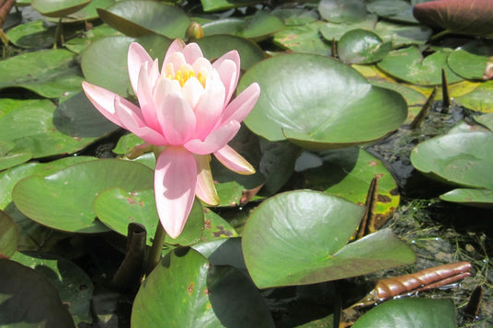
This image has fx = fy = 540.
[INFO] the outer petal at (x=175, y=187) range from camera: 350 millimetres.
[INFO] bigger one among the outer petal at (x=175, y=187) and the green lily pad at (x=314, y=242): The green lily pad.
[INFO] object width the outer petal at (x=175, y=187): 26 millimetres.
[INFO] lens-to-pond debris at (x=417, y=282) distance: 452 millimetres.
[INFO] line length the outer petal at (x=175, y=187) to the pond debris at (x=417, y=282): 238 millimetres.
[INFO] length estimate for the pond debris at (x=417, y=282): 103 millimetres.
